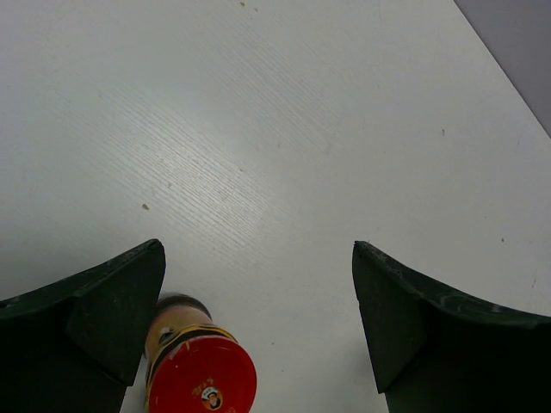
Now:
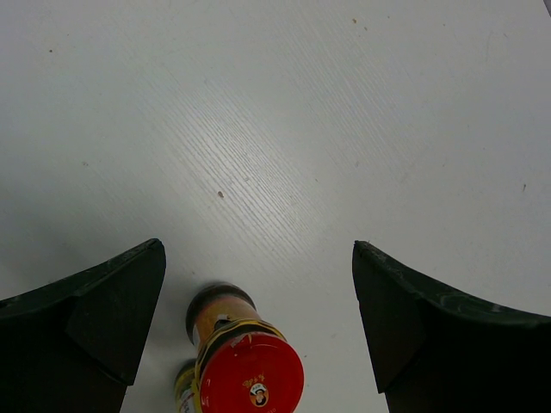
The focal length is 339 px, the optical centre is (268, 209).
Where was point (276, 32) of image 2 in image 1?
[164, 30]
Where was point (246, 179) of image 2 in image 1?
[169, 185]
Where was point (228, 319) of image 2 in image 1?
[171, 331]
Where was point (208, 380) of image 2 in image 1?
[156, 397]
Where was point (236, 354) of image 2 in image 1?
[177, 366]
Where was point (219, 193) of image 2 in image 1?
[144, 205]
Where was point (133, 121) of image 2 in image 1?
[31, 153]
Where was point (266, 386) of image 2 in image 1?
[217, 388]
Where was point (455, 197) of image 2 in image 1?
[381, 156]
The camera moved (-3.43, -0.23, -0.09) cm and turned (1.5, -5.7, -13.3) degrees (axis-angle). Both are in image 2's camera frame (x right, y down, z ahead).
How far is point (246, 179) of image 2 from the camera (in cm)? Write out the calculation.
Match in image 1: (169, 185)
Lens distortion: small
Corrected for the turn = (169, 185) rotated by (-1.5, 5.7, 13.3) degrees = (211, 177)
Shift in x = 211 − 246 = -35 px
Pixels from centre = 211 − 268 = -57 px
Depth = (focal length × move right − pixels from centre × move ahead) ÷ shift = (339 × (-3.43) − (-57) × (-0.09)) ÷ (-35) = (-1162.77 − 5.13) ÷ (-35) = -1167.9 ÷ (-35) = 33.4 cm
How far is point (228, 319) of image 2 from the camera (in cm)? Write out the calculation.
Match in image 1: (171, 331)
Lens distortion: small
Corrected for the turn = (171, 331) rotated by (-1.5, 5.7, 13.3) degrees = (180, 316)
Shift in x = 180 − 228 = -48 px
Pixels from centre = 180 − 268 = -88 px
Depth = (focal length × move right − pixels from centre × move ahead) ÷ shift = (339 × (-3.43) − (-88) × (-0.09)) ÷ (-48) = (-1162.77 − 7.92) ÷ (-48) = -1170.69 ÷ (-48) = 24.4 cm
